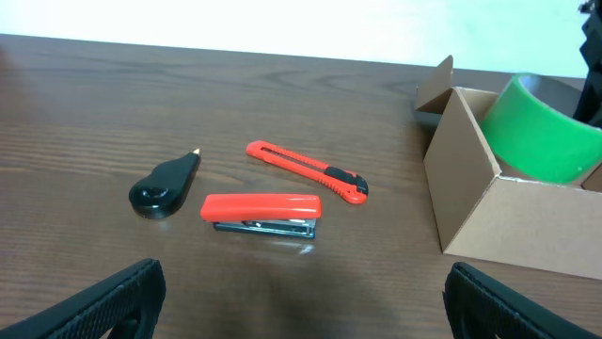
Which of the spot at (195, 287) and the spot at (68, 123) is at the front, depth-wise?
The spot at (195, 287)
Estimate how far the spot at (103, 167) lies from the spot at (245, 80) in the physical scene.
25.2 cm
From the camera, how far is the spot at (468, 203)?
24.0 cm
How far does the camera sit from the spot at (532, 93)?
26.8 cm
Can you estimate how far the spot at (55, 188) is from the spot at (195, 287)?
18.8 cm
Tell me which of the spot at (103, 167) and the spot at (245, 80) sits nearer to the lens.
The spot at (103, 167)
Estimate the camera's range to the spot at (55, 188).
30.0 cm
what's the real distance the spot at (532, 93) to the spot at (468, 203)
12.2 cm
